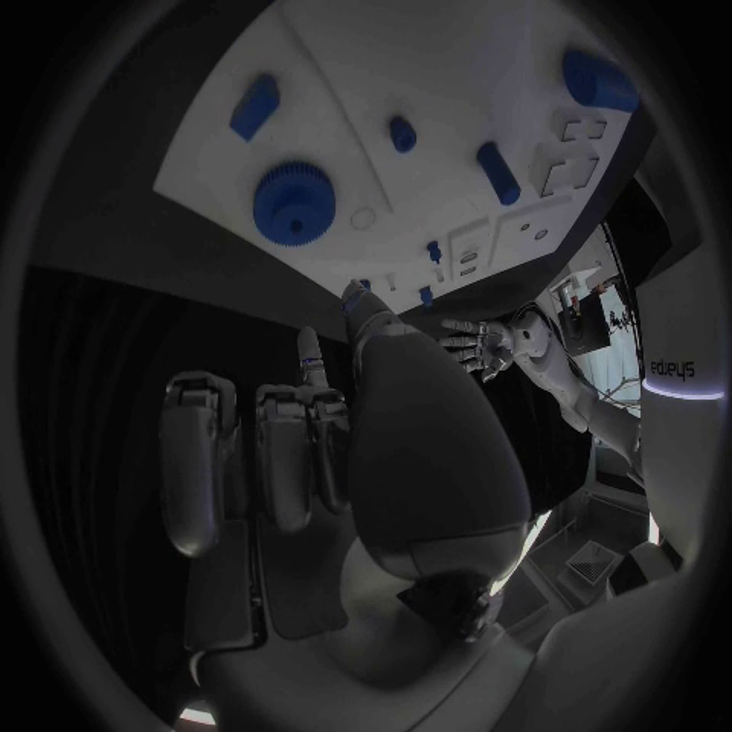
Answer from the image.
1. depth of the surface at (x=195, y=247)
In inches, please.
5.2 inches.
2. I want to know how far the surface at (x=316, y=311) is from the surface at (x=520, y=264). In inches, please.
Best guess: 14.8 inches.
3. Estimate how far the surface at (x=488, y=304) lies from the surface at (x=253, y=266) in the physical scene. In inches, please.
Estimated: 20.8 inches.
